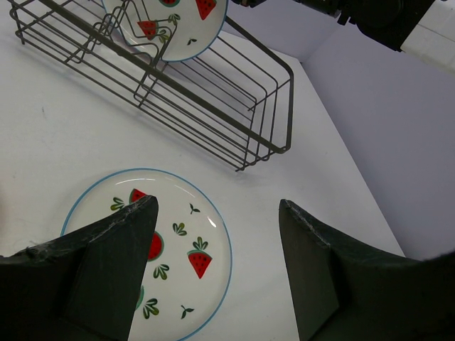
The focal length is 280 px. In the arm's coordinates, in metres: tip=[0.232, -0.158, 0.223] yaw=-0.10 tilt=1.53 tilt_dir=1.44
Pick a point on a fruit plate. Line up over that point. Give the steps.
Fruit plate: pixel (188, 269)
Spot straight below the gripper: (108, 287)
Offset right in the image: about 0.088 m
Offset up in the image: about 0.034 m
Image right, in the arm's axes = (cos(yaw), sin(yaw)) = (cos(-0.10), sin(-0.10)) = (0.995, -0.100)
Image up, in the arm's axes = (-sin(yaw), cos(yaw)) = (0.100, 0.995)
Move = offset right * image right + offset up * image up = 0.088 * (0.995, -0.100) + 0.034 * (0.100, 0.995) = (0.091, 0.025) m
Goal = tip + move = (0.232, -0.158) + (0.091, 0.025) = (0.323, -0.133) m
Distance to move = sqrt(0.091^2 + 0.025^2) = 0.094 m
Lined up already (within 0.02 m)? 0.094 >= 0.02, so no
